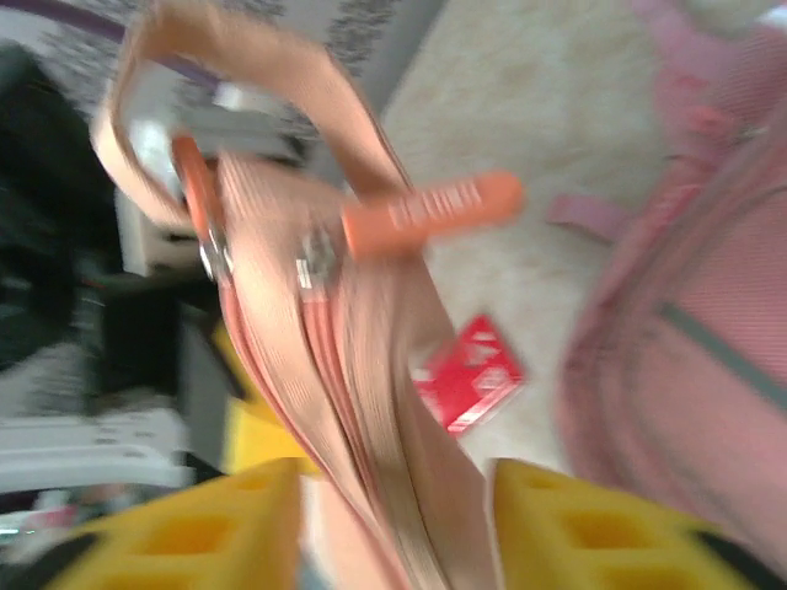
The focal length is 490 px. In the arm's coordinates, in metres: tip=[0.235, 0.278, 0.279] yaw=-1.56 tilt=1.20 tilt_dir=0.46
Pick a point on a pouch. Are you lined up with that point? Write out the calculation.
Pouch: pixel (357, 393)
Going straight down, the gripper lands at: (781, 544)
Offset right in the picture ≈ -0.011 m
Offset up in the picture ≈ 0.021 m
Picture right, in the arm's axes = (cos(yaw), sin(yaw)) = (cos(-1.56), sin(-1.56)) = (0.011, -1.000)
Picture up, in the arm's axes = (-sin(yaw), cos(yaw)) = (1.000, 0.011)
Move = offset right × picture right + offset up × picture up = -0.011 × (0.011, -1.000) + 0.021 × (1.000, 0.011) = (0.021, 0.011) m
Target = tip + move = (0.235, 0.278) + (0.021, 0.011) = (0.256, 0.289) m
Length of the move = √(0.021² + 0.011²) = 0.024 m
Lined up (within 0.02 m)? 0.024 ≥ 0.02, so no
